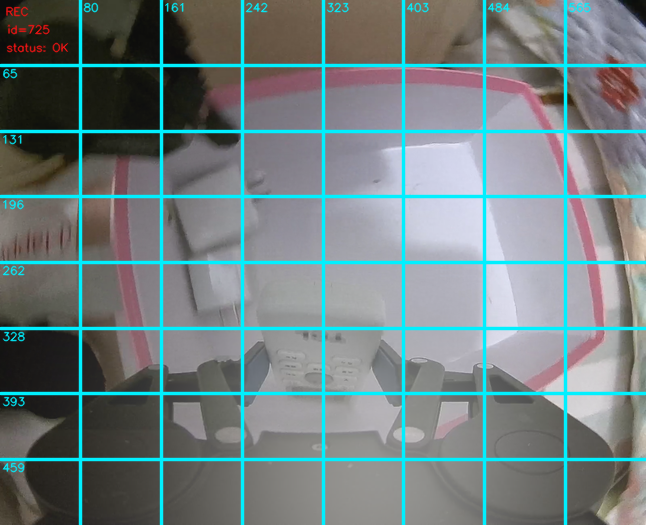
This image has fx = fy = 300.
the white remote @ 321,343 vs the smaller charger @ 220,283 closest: the white remote
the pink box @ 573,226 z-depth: 158 millimeters
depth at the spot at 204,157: 196 millimeters
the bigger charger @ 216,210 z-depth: 205 millimeters
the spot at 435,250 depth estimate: 242 millimeters
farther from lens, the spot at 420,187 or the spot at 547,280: the spot at 420,187
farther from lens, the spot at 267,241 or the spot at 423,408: the spot at 267,241
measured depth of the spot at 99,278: 223 millimeters
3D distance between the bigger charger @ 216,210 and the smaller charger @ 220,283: 53 millimeters
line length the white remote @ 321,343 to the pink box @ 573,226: 197 millimeters
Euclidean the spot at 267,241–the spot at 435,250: 139 millimeters
